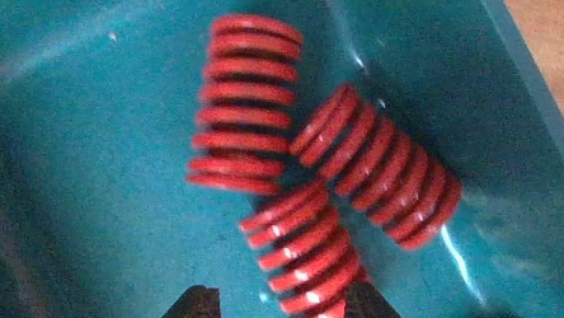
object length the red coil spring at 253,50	5.1 cm
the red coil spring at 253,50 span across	2.6 cm
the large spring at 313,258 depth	14.4 cm
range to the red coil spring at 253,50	14.8 cm
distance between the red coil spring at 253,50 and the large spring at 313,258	6.4 cm
